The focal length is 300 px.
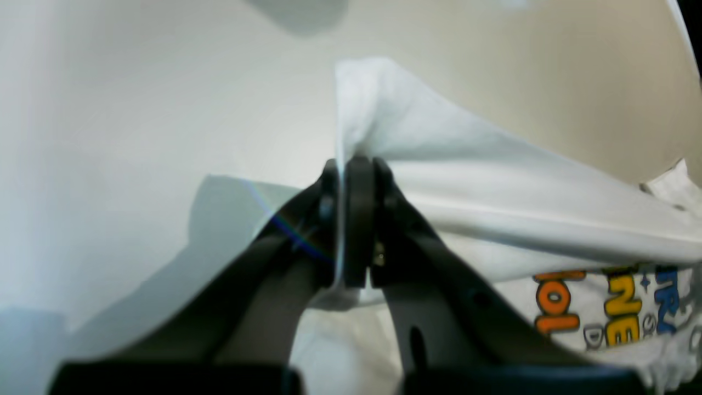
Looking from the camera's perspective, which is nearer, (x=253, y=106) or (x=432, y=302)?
(x=432, y=302)

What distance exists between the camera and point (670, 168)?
42.4 cm

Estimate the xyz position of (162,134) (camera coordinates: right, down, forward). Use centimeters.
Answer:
(-11.8, -4.0, 18.0)

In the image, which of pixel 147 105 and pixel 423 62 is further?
pixel 423 62

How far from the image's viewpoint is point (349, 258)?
9.6 centimetres

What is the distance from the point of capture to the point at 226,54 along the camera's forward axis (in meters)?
0.204

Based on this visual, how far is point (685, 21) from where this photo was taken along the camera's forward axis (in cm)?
57.5

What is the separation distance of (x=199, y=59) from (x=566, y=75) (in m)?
0.405

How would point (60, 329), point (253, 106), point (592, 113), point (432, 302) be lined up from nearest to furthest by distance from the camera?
point (432, 302) → point (60, 329) → point (253, 106) → point (592, 113)

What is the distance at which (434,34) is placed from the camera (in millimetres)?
286

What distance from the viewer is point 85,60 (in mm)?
171

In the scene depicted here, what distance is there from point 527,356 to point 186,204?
0.606 ft

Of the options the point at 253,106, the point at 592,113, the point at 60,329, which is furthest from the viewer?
the point at 592,113

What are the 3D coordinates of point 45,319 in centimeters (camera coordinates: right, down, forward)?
(-15.4, 5.9, 14.4)

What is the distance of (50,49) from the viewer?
165 mm

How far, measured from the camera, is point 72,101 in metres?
0.165

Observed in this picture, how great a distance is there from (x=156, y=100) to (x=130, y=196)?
0.061 m

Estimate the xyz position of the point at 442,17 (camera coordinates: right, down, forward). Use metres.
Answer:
(0.085, -0.183, 0.296)

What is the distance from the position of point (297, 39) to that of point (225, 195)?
0.432ft

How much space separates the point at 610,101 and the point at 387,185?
0.462m

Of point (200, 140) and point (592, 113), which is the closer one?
point (200, 140)

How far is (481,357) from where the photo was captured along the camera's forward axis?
5.2 cm

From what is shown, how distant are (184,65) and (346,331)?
0.663ft
